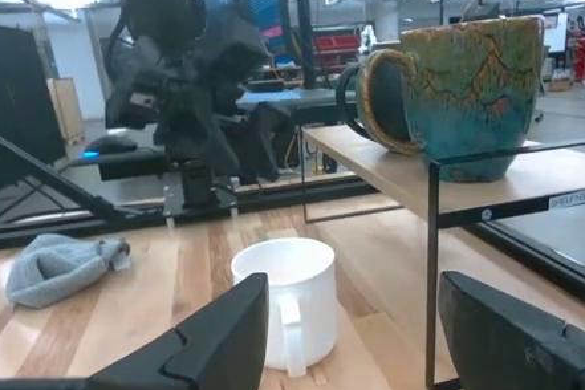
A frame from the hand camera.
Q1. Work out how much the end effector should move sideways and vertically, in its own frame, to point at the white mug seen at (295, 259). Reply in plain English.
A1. Move 2.8 centimeters to the left and 12.4 centimeters down.

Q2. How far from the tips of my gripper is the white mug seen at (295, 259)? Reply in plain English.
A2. I'd put it at 28.9 centimeters.

